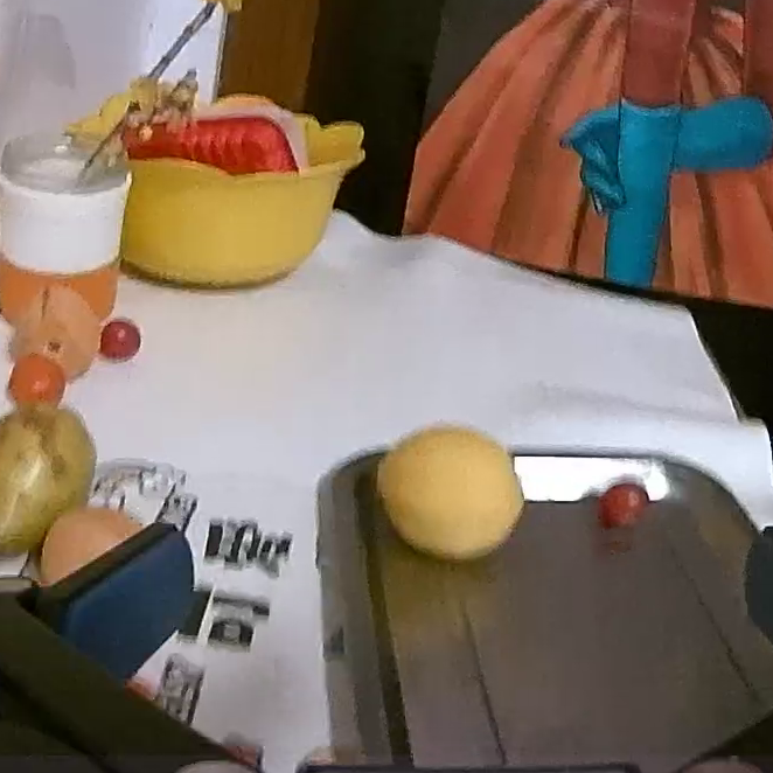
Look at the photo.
Input: How wide does the hand have to open to take the round yellow lemon near <451, 485>? Give it in inches. Don't use digits.
Output: Two inches.
